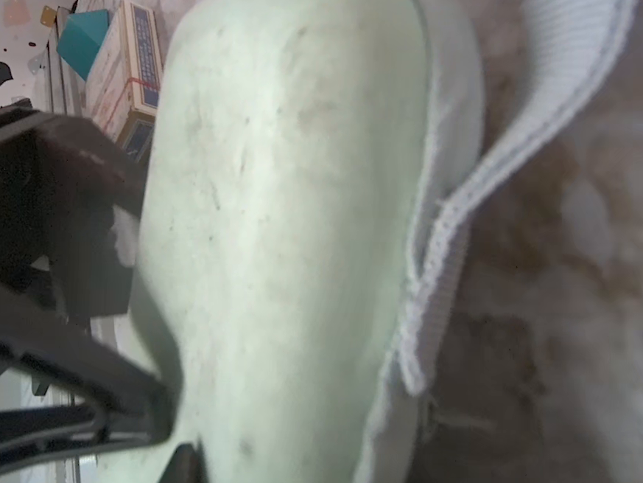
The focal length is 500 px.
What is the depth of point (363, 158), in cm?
6.2
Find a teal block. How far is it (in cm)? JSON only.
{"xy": [81, 42], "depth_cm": 34.0}
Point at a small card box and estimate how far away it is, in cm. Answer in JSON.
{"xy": [134, 68], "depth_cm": 23.5}
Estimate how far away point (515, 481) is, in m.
0.080
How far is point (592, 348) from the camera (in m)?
0.075
